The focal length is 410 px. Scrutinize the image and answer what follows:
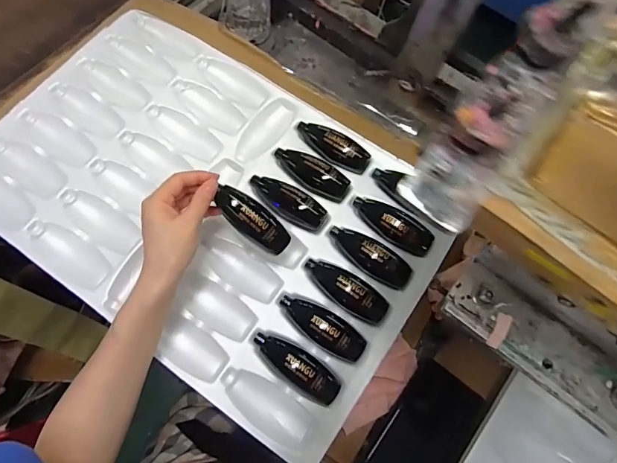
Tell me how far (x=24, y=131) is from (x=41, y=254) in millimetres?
170

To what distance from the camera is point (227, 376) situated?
1.443 ft

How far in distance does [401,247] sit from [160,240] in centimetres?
27.2

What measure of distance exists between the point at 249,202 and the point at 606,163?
29.9cm

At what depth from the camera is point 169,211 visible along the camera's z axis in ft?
1.265

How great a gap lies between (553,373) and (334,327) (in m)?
0.214

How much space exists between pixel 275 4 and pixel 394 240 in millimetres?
386

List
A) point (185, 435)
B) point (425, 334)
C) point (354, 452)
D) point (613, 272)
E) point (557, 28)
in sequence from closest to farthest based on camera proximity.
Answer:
point (613, 272) < point (557, 28) < point (354, 452) < point (425, 334) < point (185, 435)

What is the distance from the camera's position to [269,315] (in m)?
0.463

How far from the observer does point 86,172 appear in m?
0.496

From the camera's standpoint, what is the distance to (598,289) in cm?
19.9

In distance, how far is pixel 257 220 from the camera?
42.6 cm

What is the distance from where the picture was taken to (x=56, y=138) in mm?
506

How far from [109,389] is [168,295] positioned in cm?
9.7

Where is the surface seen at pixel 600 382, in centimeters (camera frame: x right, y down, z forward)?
(18.0, 9.4, 27.0)

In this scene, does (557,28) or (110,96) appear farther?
(110,96)

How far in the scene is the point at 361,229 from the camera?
0.507m

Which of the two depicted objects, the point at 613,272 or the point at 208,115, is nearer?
the point at 613,272

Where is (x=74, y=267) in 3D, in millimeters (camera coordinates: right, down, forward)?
(-270, 42, 458)

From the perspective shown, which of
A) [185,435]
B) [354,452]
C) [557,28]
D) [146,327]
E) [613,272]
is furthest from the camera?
[185,435]

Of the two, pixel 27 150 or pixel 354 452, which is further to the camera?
pixel 27 150

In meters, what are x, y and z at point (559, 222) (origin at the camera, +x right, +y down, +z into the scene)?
(0.118, -0.004, 0.205)

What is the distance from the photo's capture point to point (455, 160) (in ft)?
0.667
